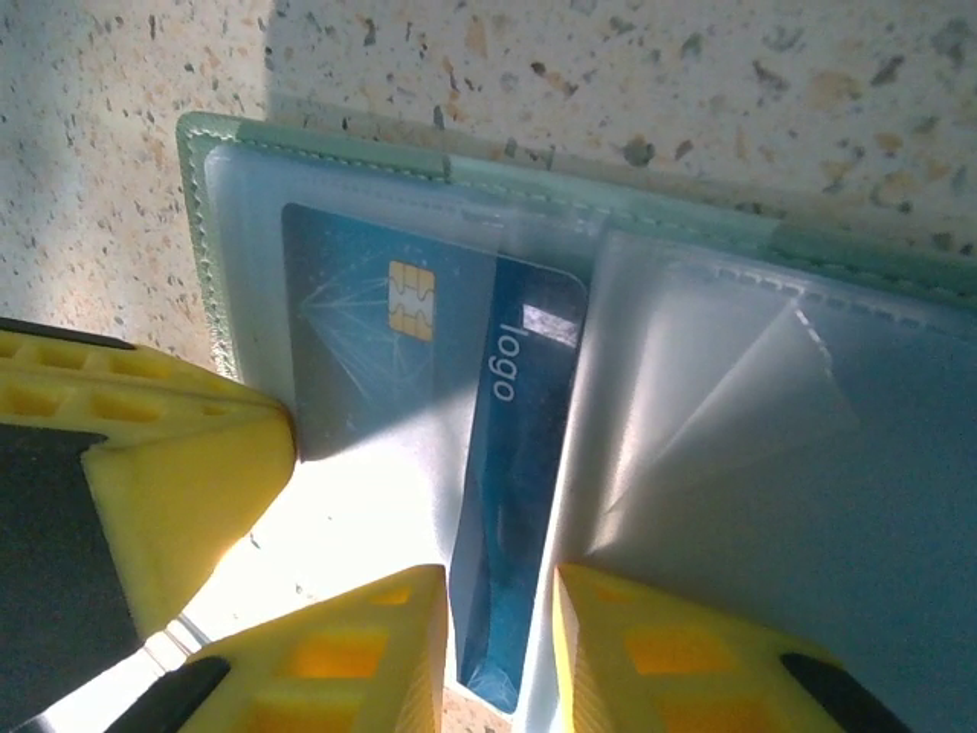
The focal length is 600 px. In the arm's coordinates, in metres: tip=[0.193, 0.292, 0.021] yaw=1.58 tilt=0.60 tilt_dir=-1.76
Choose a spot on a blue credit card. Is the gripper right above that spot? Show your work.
Blue credit card: pixel (519, 506)
Where the gripper would land: (512, 581)
Offset right in the image ≈ 0.002 m
Offset up in the image ≈ 0.015 m
Image right, in the arm's axes = (cos(yaw), sin(yaw)) = (cos(1.58), sin(1.58)) = (-0.009, 1.000)
Image up, in the arm's axes = (-sin(yaw), cos(yaw)) = (-1.000, -0.009)
Move = offset right * image right + offset up * image up = 0.002 * (-0.009, 1.000) + 0.015 * (-1.000, -0.009) = (-0.015, 0.002) m
Target = tip + move = (0.193, 0.292) + (-0.015, 0.002) = (0.178, 0.294) m
Length of the move = sqrt((-0.015)^2 + 0.002^2) = 0.015 m
Lined up (within 0.02 m)? 0.015 < 0.02, so yes
